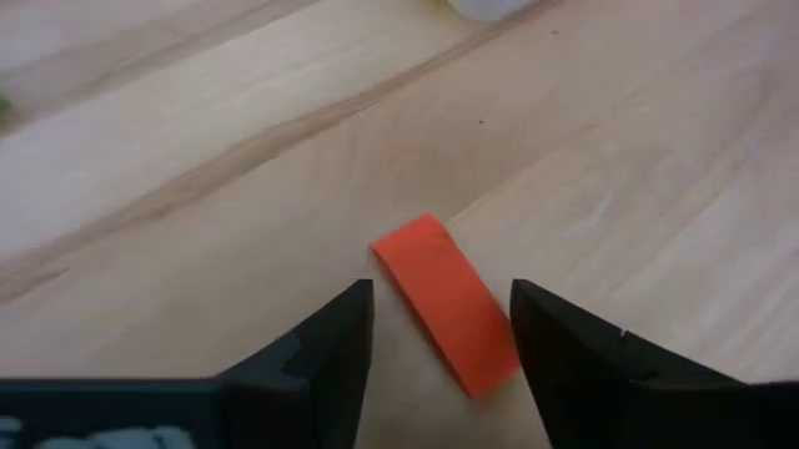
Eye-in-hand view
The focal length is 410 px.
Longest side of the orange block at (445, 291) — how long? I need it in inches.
Maybe 1.9 in.
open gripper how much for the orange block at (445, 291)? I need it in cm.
About 1.9 cm.
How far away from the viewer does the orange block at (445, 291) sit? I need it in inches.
It's about 4.2 in away.
